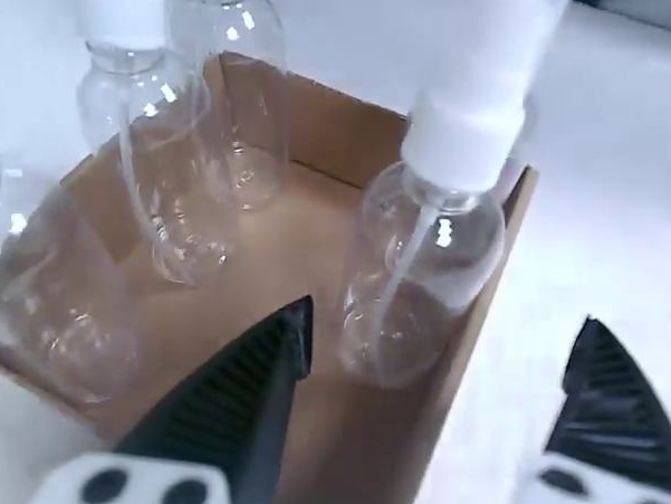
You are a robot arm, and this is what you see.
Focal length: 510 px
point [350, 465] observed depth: 19.0 cm.
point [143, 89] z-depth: 15.3 cm.
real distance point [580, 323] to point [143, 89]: 20.3 cm.
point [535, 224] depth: 26.5 cm.
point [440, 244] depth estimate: 13.9 cm.
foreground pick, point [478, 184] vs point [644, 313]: Point [478, 184].
